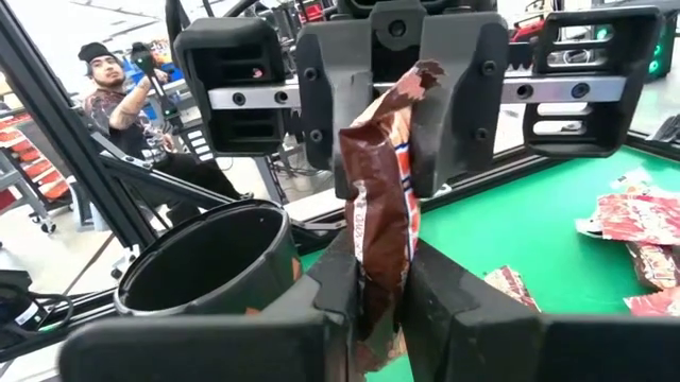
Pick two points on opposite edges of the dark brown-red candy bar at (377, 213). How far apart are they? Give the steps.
Real size ≈ 1.8 cm
Edge pixels: (345, 208), (418, 220)
Size in the image = sqrt((418 - 345)^2 + (220 - 208)^2) = 74 px
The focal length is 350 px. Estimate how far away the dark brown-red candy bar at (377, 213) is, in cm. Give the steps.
Distance = focal length * real size / size in the image = 350 * 1.8 / 74 = 8.5 cm
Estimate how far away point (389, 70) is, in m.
0.137
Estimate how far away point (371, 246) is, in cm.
8.3
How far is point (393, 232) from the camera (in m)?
0.081
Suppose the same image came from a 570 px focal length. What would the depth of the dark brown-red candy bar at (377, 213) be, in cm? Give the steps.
Distance = focal length * real size / size in the image = 570 * 1.8 / 74 = 13.9 cm
